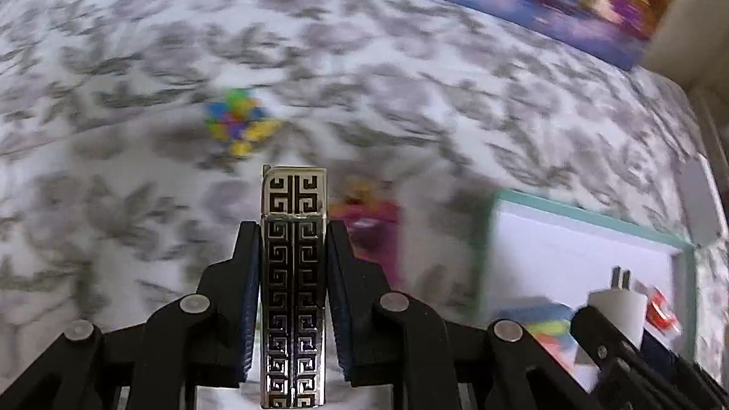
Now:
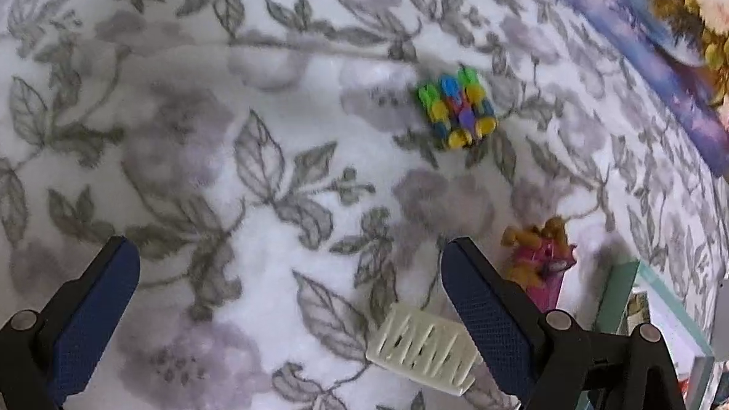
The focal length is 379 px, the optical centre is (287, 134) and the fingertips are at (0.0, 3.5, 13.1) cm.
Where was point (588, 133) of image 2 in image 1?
[408, 94]
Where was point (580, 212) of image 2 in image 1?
[412, 169]
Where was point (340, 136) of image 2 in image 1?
[155, 175]
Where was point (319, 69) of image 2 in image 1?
[135, 132]
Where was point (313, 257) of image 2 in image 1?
[148, 266]
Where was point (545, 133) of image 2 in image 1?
[355, 111]
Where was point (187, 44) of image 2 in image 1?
[50, 142]
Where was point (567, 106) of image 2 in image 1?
[374, 79]
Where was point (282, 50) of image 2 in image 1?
[105, 127]
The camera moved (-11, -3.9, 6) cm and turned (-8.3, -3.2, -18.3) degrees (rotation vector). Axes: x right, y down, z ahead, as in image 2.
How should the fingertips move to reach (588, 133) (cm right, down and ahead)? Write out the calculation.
Same point in image 1: (408, 94)
Lens distortion: too large to triangulate
Depth by eye ≈ 22.9 cm
Right of the camera ≈ 23.8 cm
Down from the camera ≈ -0.1 cm
Offset = (right, down, depth) - fingertips = (23.8, -0.1, 22.9) - (0.0, 3.5, 13.1) = (23.8, -3.6, 9.8) cm
Between the fingers? no
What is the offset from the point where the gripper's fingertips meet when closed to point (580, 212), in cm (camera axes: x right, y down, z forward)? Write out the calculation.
Same point in image 1: (412, 169)
Lens distortion: too large to triangulate
Depth by eye ≈ 20.9 cm
Right of the camera ≈ 21.1 cm
Down from the camera ≈ 5.6 cm
Offset = (right, down, depth) - fingertips = (21.1, 5.6, 20.9) - (0.0, 3.5, 13.1) = (21.1, 2.1, 7.8) cm
Between the fingers? no
